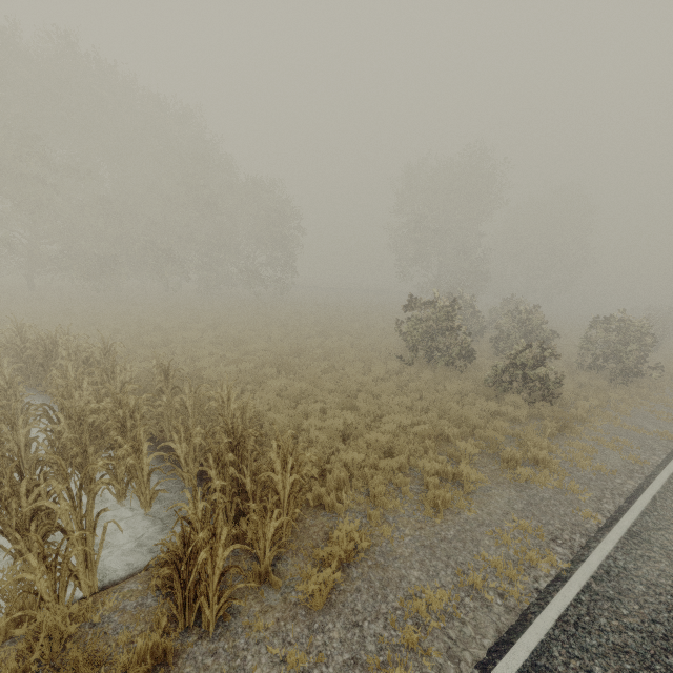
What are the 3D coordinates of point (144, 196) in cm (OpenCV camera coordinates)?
(-1623, -1187, 2845)

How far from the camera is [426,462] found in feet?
25.9

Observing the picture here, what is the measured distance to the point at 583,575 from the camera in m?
5.37

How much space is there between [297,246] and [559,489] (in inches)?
1327

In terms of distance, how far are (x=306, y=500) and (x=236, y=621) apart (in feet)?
8.71

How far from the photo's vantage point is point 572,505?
733 cm

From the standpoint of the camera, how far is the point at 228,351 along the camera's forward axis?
47.9 ft

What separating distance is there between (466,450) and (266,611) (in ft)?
18.9

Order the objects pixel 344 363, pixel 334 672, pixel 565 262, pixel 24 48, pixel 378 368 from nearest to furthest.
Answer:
pixel 334 672
pixel 378 368
pixel 344 363
pixel 24 48
pixel 565 262

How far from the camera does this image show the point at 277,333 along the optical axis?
2034 cm

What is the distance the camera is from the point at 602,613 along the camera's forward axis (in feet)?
15.6

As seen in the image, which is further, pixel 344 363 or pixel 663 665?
pixel 344 363

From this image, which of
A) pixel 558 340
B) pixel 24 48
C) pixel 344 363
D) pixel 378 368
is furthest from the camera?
pixel 558 340

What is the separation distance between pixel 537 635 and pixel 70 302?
28.3 m

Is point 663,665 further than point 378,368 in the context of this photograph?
No

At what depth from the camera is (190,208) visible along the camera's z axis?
27.0 meters

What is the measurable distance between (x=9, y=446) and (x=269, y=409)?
5828 mm

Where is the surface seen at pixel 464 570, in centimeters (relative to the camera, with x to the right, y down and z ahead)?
(207, 378, 544)

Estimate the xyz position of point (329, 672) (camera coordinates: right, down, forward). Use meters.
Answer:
(-0.08, 3.90, 3.91)

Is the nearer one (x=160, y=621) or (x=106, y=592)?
(x=160, y=621)

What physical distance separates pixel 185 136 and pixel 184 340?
69.9 feet

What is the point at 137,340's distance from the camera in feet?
51.2
